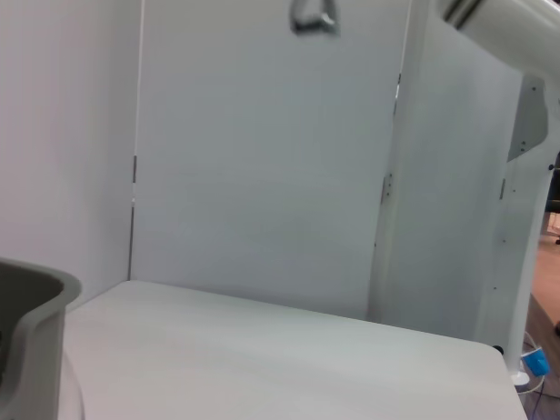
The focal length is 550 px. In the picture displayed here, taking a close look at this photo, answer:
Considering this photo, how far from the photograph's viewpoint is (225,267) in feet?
2.870

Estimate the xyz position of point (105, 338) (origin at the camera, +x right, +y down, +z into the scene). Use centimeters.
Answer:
(-21.3, 15.7, 67.9)

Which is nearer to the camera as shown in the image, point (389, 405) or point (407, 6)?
point (389, 405)

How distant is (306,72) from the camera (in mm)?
806

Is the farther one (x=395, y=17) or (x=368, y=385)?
(x=395, y=17)

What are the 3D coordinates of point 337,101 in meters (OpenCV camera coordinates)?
(0.084, -0.158, 0.807)

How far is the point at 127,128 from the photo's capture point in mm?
829

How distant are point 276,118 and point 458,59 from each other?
10.74 inches

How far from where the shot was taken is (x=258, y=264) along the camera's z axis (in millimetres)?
866

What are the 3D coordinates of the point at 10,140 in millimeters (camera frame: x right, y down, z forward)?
(-290, -75, 599)

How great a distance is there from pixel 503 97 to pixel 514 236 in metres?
0.812

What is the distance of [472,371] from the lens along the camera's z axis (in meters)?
0.696

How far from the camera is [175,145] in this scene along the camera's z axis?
2.790ft

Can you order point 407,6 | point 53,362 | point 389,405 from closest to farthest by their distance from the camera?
point 53,362 → point 389,405 → point 407,6

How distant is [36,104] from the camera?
630 millimetres

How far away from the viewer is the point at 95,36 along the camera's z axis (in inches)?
28.38

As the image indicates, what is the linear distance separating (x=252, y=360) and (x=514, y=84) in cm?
60.9

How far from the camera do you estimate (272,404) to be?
57.1cm

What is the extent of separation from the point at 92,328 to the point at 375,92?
19.72 inches

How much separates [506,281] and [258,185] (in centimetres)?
105.1

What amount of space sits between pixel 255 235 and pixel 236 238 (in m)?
0.030

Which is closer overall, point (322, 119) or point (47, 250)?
point (47, 250)

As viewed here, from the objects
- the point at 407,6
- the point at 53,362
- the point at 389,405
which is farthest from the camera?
the point at 407,6
